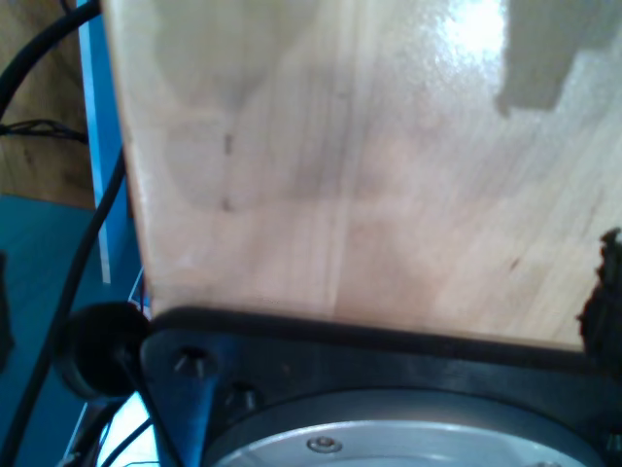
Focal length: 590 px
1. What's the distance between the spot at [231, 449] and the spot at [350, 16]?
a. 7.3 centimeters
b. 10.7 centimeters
b
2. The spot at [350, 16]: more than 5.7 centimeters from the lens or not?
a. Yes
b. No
a
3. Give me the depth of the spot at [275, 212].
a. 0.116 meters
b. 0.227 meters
a
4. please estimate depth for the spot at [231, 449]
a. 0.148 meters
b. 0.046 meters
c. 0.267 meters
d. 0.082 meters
a
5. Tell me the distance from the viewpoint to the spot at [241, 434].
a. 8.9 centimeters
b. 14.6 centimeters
b
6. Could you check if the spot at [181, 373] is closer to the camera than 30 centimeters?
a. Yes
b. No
a
